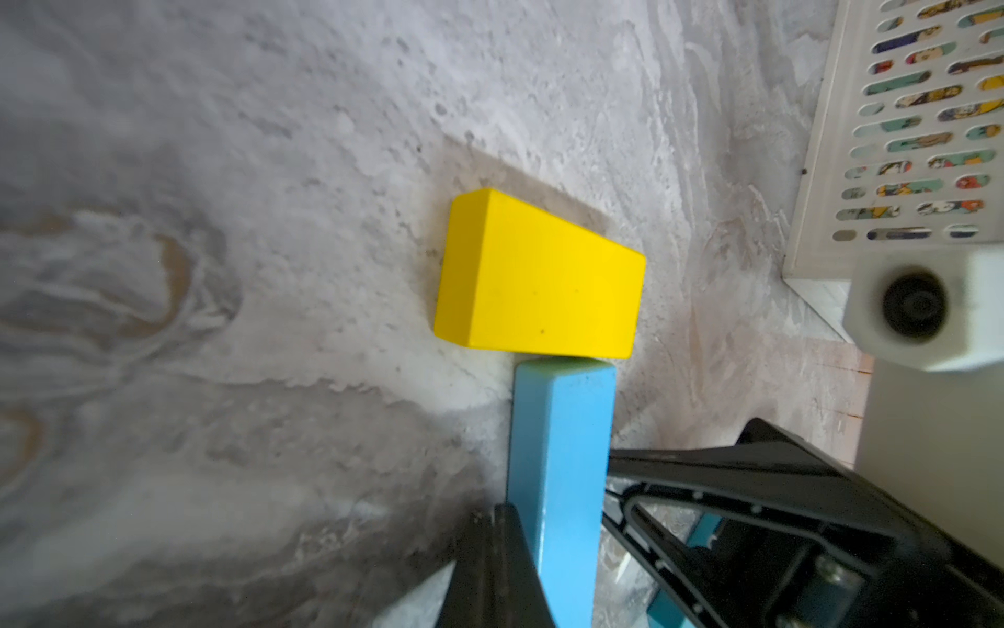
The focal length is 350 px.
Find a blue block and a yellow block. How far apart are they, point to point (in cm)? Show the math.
Blue block: pixel (562, 389), depth ≈ 8.7 cm
Yellow block: pixel (538, 284), depth ≈ 7.9 cm
Difference in the image plane ≈ 2.4 cm
Depth difference = 8.7 - 7.9 = 0.8 cm
Distance = √(difference in the image plane² + depth difference²) = √(2.4² + 0.8²) = 2.5 cm
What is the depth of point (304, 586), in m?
0.070
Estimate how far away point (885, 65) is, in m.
0.208
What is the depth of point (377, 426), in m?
0.075
